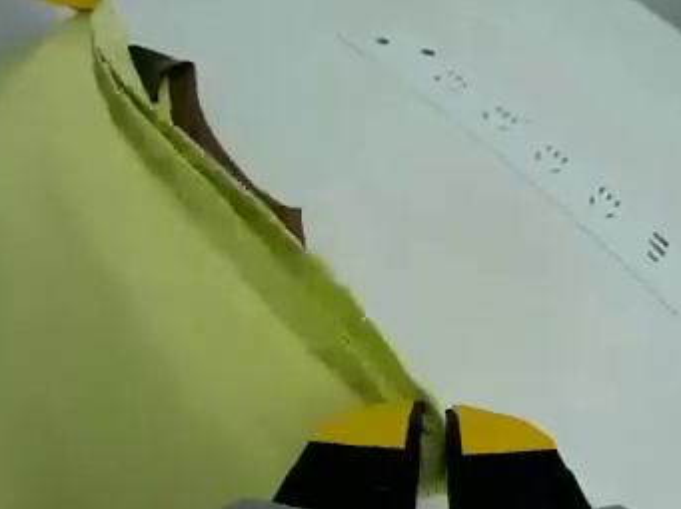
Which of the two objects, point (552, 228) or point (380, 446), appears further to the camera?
point (552, 228)

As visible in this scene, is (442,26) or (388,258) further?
(442,26)

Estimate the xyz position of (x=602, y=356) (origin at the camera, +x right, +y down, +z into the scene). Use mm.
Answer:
(114, 49, 160)

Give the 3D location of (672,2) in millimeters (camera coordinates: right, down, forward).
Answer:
(1643, -1274, 1364)

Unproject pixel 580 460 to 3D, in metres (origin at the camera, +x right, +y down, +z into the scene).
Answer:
(0.090, 0.086, 0.135)

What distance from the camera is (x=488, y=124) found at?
0.778 ft

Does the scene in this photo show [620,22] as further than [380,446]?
Yes

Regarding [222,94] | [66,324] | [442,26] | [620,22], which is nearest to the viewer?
[66,324]

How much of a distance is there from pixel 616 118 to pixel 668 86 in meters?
0.159

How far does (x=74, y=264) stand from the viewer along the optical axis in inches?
6.20

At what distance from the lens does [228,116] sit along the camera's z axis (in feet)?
0.712

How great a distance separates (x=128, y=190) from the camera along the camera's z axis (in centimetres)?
18.1

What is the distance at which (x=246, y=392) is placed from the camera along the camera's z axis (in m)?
0.145

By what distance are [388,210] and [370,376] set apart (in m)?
0.080

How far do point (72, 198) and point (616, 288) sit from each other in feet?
0.888

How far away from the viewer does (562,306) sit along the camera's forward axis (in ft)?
0.567

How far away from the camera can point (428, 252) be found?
0.183 metres

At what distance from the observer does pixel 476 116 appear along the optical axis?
0.239 meters

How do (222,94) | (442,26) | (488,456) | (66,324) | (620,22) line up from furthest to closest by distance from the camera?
(620,22), (442,26), (222,94), (66,324), (488,456)

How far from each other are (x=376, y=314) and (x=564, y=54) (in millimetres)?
309

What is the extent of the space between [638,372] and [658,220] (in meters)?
0.112

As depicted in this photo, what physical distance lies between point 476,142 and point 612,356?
0.455 feet

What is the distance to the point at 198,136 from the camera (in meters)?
0.199
